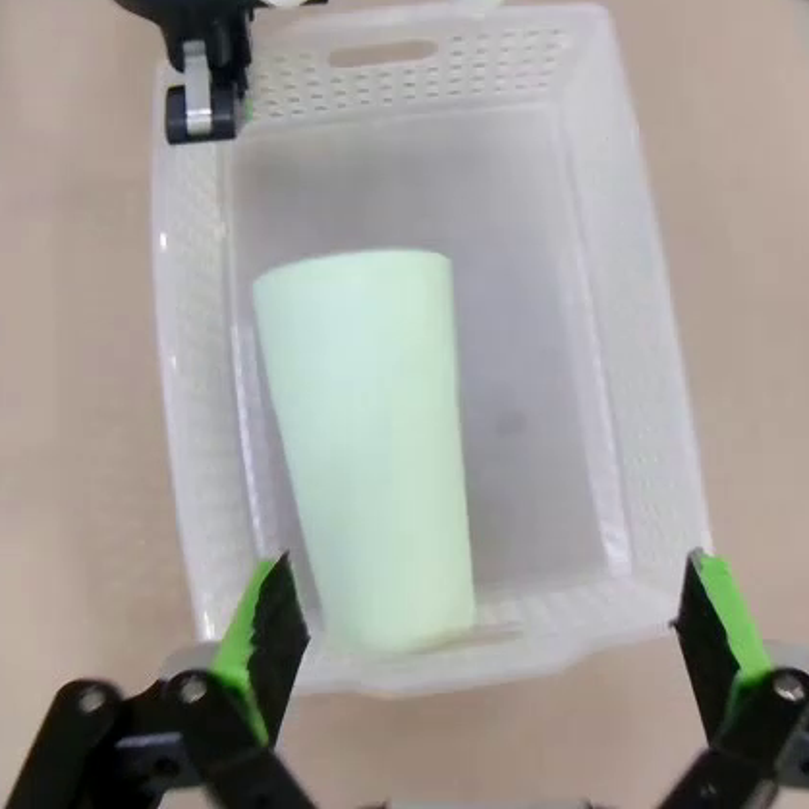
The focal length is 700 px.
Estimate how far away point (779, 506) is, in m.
0.362
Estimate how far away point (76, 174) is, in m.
0.346
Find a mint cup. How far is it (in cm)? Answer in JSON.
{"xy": [358, 325], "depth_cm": 23.5}
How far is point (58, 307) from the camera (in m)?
0.333
